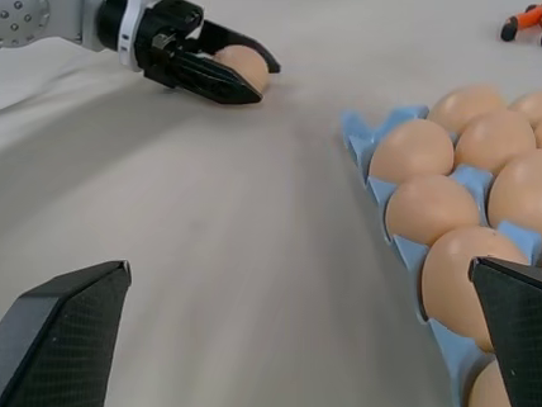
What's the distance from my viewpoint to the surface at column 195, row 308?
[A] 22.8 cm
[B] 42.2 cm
[A] 22.8 cm
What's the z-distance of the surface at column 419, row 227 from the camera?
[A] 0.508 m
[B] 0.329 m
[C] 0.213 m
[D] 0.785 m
[C] 0.213 m
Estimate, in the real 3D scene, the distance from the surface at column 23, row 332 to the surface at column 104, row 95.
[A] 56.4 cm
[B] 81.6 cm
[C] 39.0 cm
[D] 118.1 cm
[C] 39.0 cm
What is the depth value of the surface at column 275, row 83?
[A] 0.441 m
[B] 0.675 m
[A] 0.441 m
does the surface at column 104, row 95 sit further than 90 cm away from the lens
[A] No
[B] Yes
[A] No
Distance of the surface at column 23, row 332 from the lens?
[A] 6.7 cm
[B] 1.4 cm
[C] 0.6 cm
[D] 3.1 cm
[A] 6.7 cm
